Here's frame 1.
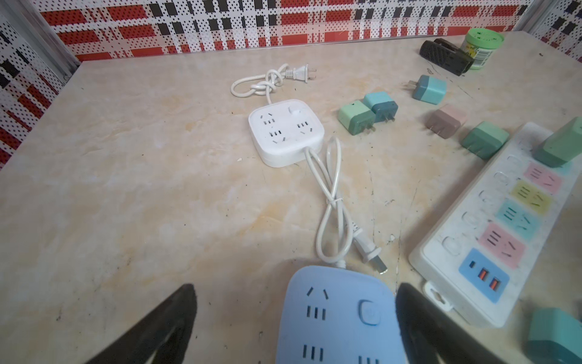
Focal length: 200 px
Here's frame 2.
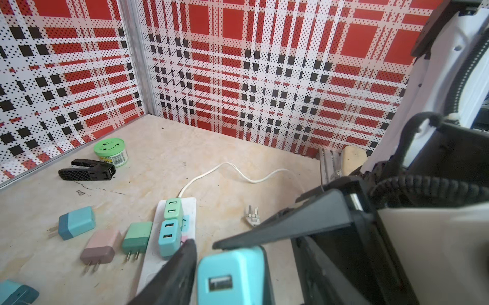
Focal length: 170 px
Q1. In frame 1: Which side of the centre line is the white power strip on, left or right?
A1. Right.

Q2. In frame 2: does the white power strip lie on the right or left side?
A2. Left.

